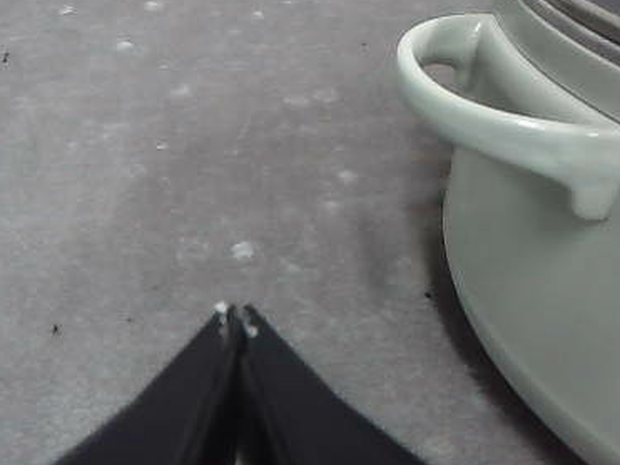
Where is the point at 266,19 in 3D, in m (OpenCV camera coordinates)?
(-0.030, -0.148, 0.519)

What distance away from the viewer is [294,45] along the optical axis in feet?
1.60

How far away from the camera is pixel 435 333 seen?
29.2cm

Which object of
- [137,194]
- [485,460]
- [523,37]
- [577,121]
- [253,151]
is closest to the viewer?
[577,121]

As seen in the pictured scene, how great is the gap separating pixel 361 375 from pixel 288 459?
0.19m

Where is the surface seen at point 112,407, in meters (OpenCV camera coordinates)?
(-0.068, 0.060, 0.260)

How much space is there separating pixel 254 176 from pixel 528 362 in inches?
6.91

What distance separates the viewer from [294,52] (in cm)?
47.7

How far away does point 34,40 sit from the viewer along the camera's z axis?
489 millimetres

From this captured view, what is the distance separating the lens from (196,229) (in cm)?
33.6

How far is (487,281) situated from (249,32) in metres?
0.31

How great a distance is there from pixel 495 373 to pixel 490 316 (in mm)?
40

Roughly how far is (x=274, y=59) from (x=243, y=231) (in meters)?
0.17

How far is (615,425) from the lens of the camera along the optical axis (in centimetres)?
21.0

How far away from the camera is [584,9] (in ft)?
0.60

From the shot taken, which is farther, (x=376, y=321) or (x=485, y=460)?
(x=376, y=321)

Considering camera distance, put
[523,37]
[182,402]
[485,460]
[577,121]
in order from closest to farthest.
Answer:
1. [182,402]
2. [577,121]
3. [523,37]
4. [485,460]

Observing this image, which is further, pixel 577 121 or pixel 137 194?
pixel 137 194

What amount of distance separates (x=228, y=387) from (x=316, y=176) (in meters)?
0.27

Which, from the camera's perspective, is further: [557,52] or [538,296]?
[538,296]

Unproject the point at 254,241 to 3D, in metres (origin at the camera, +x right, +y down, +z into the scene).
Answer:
(-0.024, 0.004, 0.331)

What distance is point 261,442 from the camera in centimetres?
9.9

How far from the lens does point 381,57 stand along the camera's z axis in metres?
0.47
